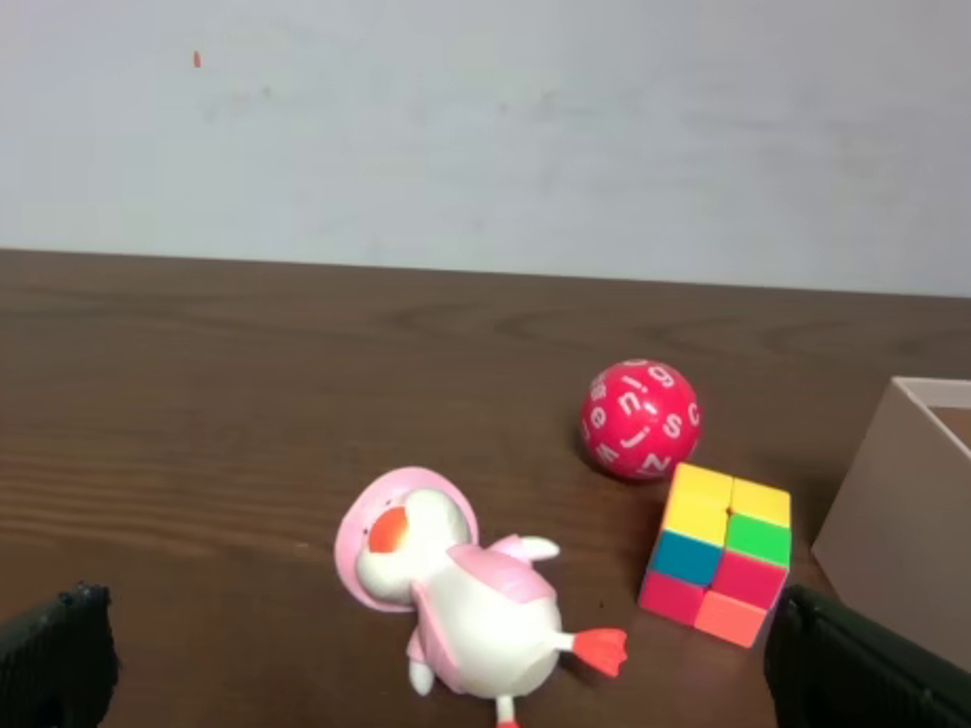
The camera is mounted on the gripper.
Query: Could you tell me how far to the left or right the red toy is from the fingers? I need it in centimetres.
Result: Right: 10 cm.
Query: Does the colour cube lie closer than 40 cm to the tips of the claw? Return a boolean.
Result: True
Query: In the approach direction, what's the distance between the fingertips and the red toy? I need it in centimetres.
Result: 23 cm.
